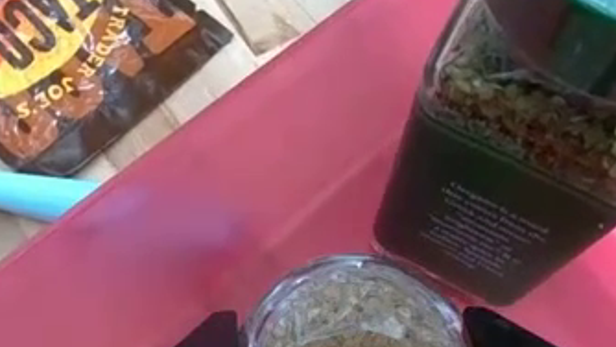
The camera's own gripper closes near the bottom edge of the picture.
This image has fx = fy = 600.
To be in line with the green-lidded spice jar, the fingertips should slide 0.026 m right.
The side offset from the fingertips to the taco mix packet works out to 0.102 m left.
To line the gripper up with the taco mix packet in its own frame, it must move 0.053 m up.
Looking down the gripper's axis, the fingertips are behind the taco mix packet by 0.103 m.
